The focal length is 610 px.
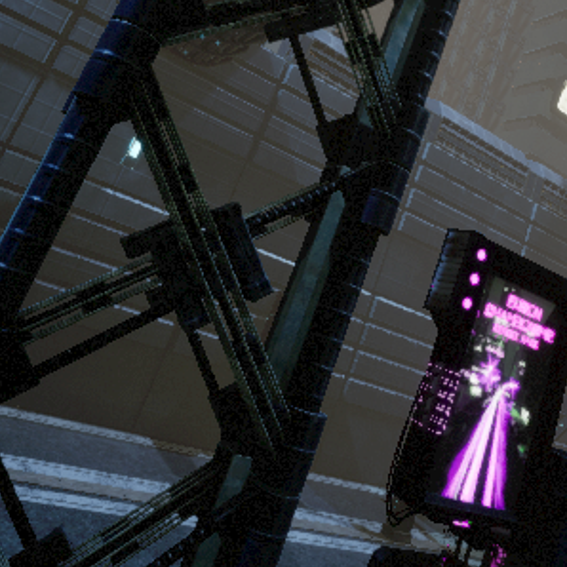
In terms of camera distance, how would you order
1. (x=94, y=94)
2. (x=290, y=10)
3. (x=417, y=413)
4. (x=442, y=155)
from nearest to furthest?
(x=94, y=94), (x=290, y=10), (x=417, y=413), (x=442, y=155)

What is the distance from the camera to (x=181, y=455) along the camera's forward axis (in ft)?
60.6

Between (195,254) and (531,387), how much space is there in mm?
5175

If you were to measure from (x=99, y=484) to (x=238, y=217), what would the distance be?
10638 mm

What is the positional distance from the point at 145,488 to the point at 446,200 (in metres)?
13.6

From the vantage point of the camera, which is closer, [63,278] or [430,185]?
[63,278]

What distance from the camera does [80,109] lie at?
4715mm

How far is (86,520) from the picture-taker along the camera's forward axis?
1250cm

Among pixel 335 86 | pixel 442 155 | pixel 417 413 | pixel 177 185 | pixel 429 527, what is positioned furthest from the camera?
pixel 442 155

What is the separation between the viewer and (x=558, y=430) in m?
23.5

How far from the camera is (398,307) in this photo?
21847mm

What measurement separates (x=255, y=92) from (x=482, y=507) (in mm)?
14576

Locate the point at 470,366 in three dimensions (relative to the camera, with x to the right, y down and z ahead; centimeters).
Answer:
(234, 99, 759)

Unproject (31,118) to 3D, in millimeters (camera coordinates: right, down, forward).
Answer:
(-6595, -4513, 17055)

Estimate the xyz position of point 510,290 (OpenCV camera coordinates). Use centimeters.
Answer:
(297, 9, 775)

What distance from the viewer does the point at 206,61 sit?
57.4ft

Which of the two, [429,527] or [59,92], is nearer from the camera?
[59,92]

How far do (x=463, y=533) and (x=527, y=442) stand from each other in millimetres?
1356

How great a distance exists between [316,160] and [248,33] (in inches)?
232

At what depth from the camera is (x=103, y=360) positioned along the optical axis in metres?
18.6

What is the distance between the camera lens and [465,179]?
73.7ft

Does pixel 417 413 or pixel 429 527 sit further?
pixel 429 527

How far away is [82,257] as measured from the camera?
17.8 m
